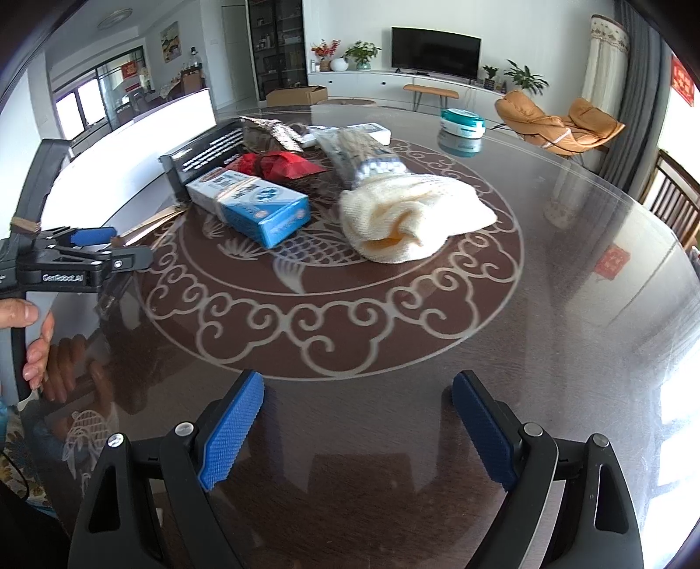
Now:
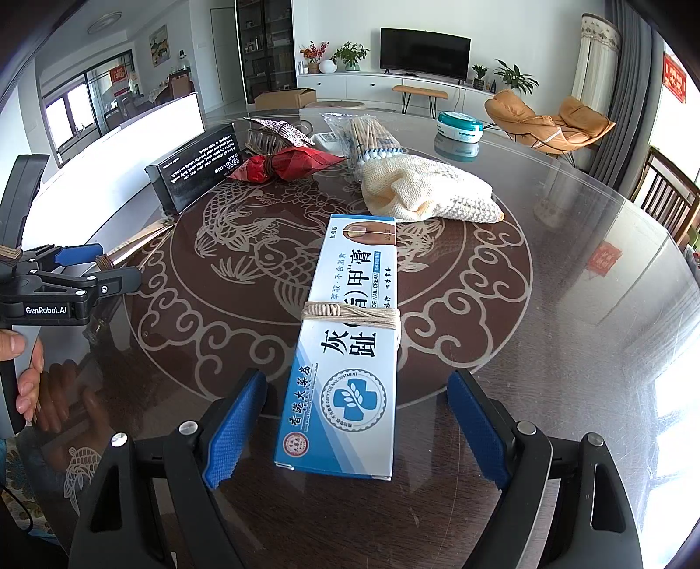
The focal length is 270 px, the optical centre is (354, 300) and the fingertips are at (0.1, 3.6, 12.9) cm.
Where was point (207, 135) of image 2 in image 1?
[217, 128]
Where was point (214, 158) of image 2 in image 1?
[224, 149]
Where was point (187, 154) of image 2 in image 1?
[199, 146]
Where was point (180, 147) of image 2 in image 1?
[192, 139]
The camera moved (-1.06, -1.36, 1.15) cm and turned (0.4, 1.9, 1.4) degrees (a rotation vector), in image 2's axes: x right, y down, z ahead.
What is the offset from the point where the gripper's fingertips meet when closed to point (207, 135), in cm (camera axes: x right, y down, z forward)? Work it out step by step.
In image 1: (217, 128)
Lens distortion: too large to triangulate
Estimated depth ≈ 20.3 cm
Right of the camera ≈ -14.7 cm
Down from the camera ≈ -16.6 cm
Offset = (right, down, depth) - fingertips = (-14.7, -16.6, 20.3) - (0.1, 3.6, 12.9) = (-14.8, -20.2, 7.4) cm
If I closed now, would that point be between the fingertips? no
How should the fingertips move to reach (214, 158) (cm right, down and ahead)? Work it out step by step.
In image 1: (224, 149)
Lens distortion: too large to triangulate
Estimated depth ≈ 21.8 cm
Right of the camera ≈ -14.1 cm
Down from the camera ≈ -14.4 cm
Offset = (right, down, depth) - fingertips = (-14.1, -14.4, 21.8) - (0.1, 3.6, 12.9) = (-14.2, -18.0, 8.9) cm
If I closed now, would that point be between the fingertips? no
